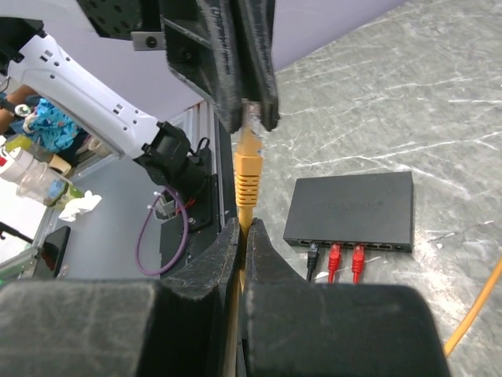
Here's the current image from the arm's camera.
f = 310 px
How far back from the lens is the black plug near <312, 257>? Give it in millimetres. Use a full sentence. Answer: The range from the camera to the black plug near <312, 257> is 397 millimetres.
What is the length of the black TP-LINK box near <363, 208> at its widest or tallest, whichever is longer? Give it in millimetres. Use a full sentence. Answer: Physically, the black TP-LINK box near <363, 208> is about 160 millimetres in length.
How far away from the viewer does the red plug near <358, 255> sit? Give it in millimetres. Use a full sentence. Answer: In this image, the depth of the red plug near <358, 255> is roughly 368 millimetres.
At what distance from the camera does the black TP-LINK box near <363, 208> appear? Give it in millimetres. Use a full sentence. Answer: The range from the camera to the black TP-LINK box near <363, 208> is 390 millimetres.
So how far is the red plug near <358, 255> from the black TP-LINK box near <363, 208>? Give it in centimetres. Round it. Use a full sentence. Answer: A string stretched from the red plug near <358, 255> to the black TP-LINK box near <363, 208> would measure 6 centimetres.
